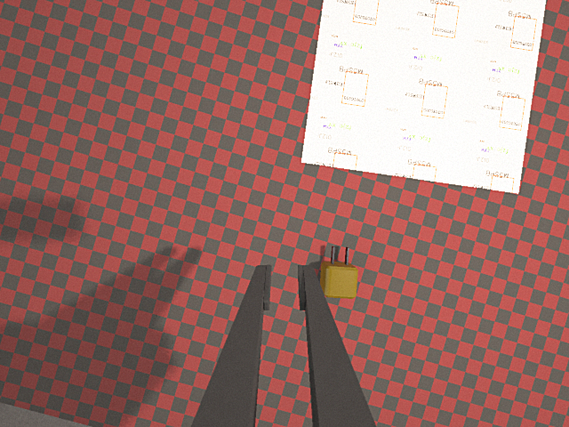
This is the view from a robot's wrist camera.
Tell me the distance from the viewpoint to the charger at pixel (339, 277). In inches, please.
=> 8.9in.
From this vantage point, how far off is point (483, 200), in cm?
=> 25.8cm.
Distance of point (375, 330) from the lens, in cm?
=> 25.6cm.
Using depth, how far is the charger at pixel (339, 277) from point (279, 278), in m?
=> 0.057m.
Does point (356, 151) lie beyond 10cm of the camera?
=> Yes.
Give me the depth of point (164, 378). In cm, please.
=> 25.0cm.
